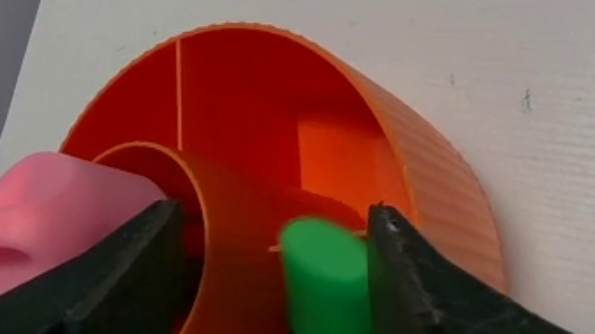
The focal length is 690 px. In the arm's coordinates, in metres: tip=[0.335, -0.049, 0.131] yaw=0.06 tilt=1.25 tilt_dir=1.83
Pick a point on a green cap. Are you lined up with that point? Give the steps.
Green cap: pixel (328, 289)
Spot straight below the gripper: (339, 239)
Error right in the image ~ -0.003 m
Error up in the image ~ -0.013 m
Image right, in the arm's axes = (cos(yaw), sin(yaw)) = (cos(0.06), sin(0.06)) = (0.998, 0.060)
Image up, in the arm's axes = (-sin(yaw), cos(yaw)) = (-0.060, 0.998)
Move = error right * image right + error up * image up = -0.003 * (0.998, 0.060) + (-0.013) * (-0.060, 0.998) = (-0.002, -0.013) m
Target = tip + move = (0.335, -0.049) + (-0.002, -0.013) = (0.333, -0.062) m
Length of the move = sqrt((-0.002)**2 + (-0.013)**2) = 0.013 m
Lined up (within 0.02 m)? 0.013 < 0.02, so yes
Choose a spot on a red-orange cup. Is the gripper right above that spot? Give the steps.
Red-orange cup: pixel (432, 169)
Spot straight below the gripper: (339, 239)
Error right in the image ~ 0.016 m
Error up in the image ~ 0.022 m
Image right, in the arm's axes = (cos(yaw), sin(yaw)) = (cos(0.06), sin(0.06)) = (0.998, 0.060)
Image up, in the arm's axes = (-sin(yaw), cos(yaw)) = (-0.060, 0.998)
Move = error right * image right + error up * image up = 0.016 * (0.998, 0.060) + 0.022 * (-0.060, 0.998) = (0.015, 0.023) m
Target = tip + move = (0.335, -0.049) + (0.015, 0.023) = (0.350, -0.026) m
Length of the move = sqrt(0.015**2 + 0.023**2) = 0.027 m
Lined up (within 0.02 m)? 0.027 >= 0.02, so no
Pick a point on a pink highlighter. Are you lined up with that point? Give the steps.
Pink highlighter: pixel (36, 222)
Spot straight below the gripper: (339, 239)
Error right in the image ~ -0.042 m
Error up in the image ~ -0.001 m
Image right, in the arm's axes = (cos(yaw), sin(yaw)) = (cos(0.06), sin(0.06)) = (0.998, 0.060)
Image up, in the arm's axes = (-sin(yaw), cos(yaw)) = (-0.060, 0.998)
Move = error right * image right + error up * image up = -0.042 * (0.998, 0.060) + (-0.001) * (-0.060, 0.998) = (-0.042, -0.004) m
Target = tip + move = (0.335, -0.049) + (-0.042, -0.004) = (0.293, -0.053) m
Length of the move = sqrt((-0.042)**2 + (-0.004)**2) = 0.042 m
Lined up (within 0.02 m)? 0.042 >= 0.02, so no
